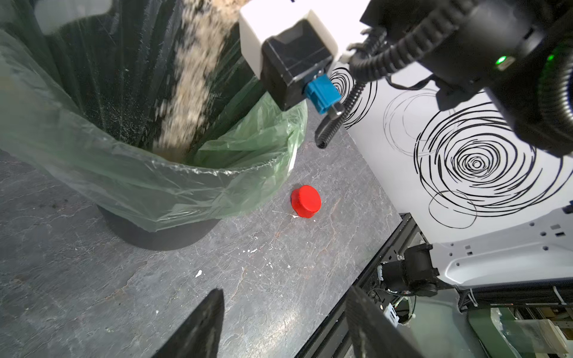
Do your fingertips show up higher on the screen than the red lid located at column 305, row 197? No.
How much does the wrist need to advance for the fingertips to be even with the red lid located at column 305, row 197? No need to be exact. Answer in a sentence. Depth-wise, along the approach, the red lid located at column 305, row 197 lies in front of the fingers by 33 centimetres.
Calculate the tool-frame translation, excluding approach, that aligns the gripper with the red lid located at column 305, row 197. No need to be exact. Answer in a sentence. The in-plane displacement from the gripper axis to the red lid located at column 305, row 197 amounts to 5 centimetres right and 15 centimetres down.
